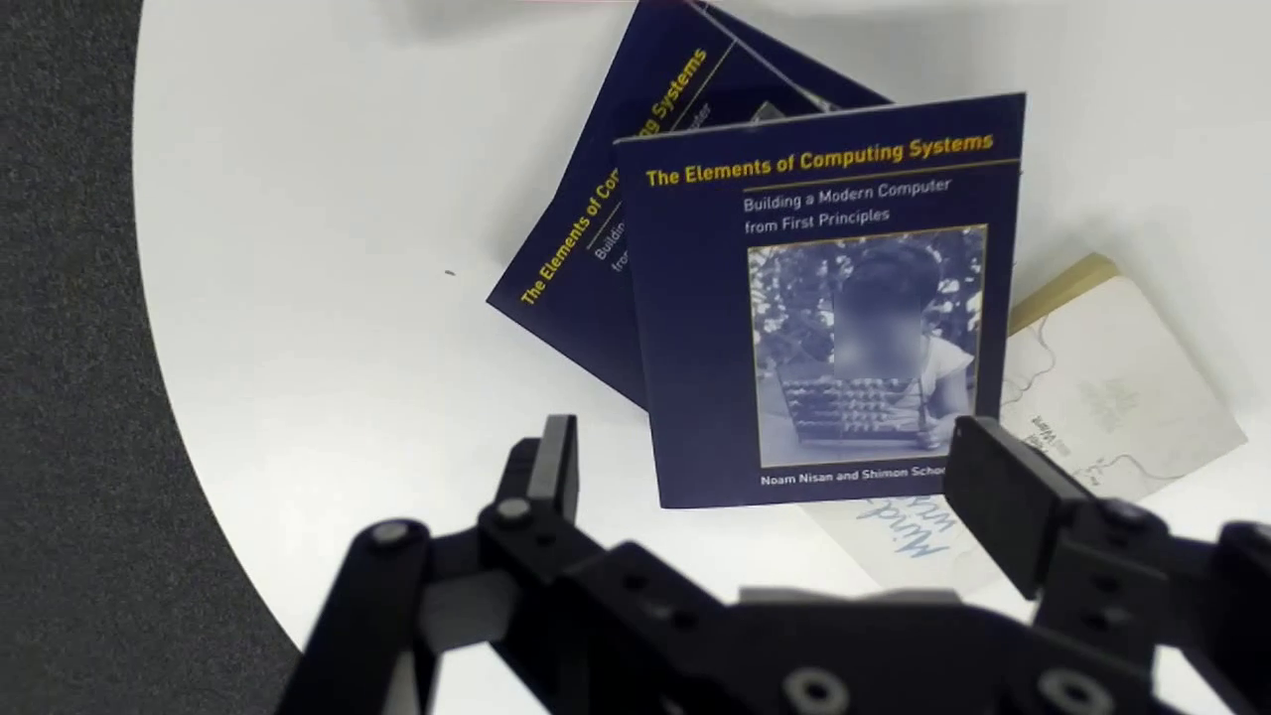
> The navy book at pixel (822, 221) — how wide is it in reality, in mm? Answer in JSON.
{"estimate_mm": 198}
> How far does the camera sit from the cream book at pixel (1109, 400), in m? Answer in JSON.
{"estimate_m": 0.410}
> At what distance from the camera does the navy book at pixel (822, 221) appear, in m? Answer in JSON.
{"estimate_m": 0.356}
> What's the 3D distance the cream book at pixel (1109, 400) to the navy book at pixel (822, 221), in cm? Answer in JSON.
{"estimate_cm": 21.9}
